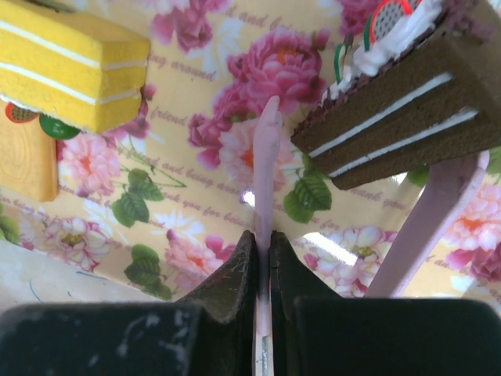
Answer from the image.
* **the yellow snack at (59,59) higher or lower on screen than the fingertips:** higher
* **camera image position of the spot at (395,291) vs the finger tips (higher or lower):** lower
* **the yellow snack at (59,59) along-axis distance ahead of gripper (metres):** 0.021
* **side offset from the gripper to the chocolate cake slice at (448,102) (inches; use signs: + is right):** 1.7
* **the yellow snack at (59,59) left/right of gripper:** left
